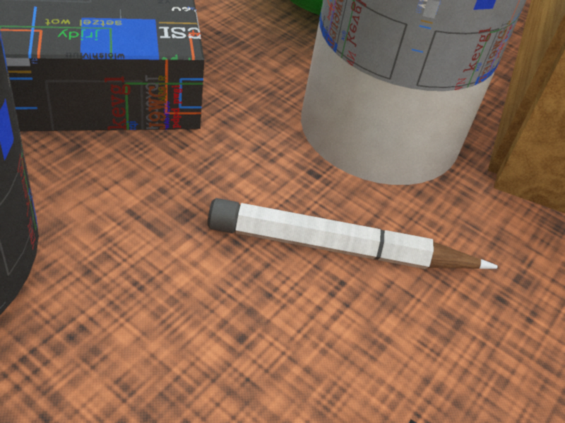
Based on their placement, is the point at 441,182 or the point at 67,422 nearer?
the point at 67,422

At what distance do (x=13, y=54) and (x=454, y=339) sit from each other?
15.4cm

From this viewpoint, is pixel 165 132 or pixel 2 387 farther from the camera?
pixel 165 132

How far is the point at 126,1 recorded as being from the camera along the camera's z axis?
231mm

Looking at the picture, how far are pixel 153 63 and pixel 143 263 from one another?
6.4 cm

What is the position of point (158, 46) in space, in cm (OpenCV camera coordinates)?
(-4.0, -5.3, 21.5)

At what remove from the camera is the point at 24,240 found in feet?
0.56

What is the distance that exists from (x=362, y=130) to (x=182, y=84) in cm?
6.1

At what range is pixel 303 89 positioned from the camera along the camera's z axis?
10.26 inches

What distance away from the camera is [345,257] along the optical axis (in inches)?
8.09

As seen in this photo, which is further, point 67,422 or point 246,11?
point 246,11

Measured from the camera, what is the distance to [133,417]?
162 mm

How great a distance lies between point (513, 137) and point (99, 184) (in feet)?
0.45

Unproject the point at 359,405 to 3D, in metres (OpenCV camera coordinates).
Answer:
(0.020, 0.050, 0.172)

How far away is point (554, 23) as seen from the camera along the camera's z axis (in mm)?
212

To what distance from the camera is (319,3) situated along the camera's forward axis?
0.901ft

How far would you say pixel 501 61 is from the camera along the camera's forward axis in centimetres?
29.4

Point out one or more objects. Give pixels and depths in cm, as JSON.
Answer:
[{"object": "pencil", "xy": [337, 236], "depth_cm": 20.0}]
